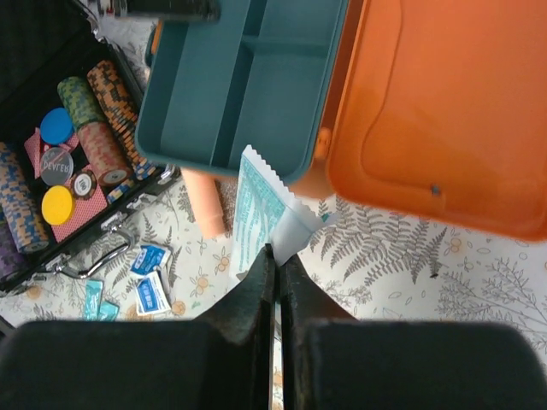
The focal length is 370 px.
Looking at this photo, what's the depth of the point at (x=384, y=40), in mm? 264 millimetres
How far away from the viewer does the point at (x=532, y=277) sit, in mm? 320 millimetres
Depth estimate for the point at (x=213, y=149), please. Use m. 0.296 metres
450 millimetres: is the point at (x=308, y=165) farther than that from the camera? no
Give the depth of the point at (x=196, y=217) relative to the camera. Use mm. 408 millimetres
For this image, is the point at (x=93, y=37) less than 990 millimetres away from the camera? yes
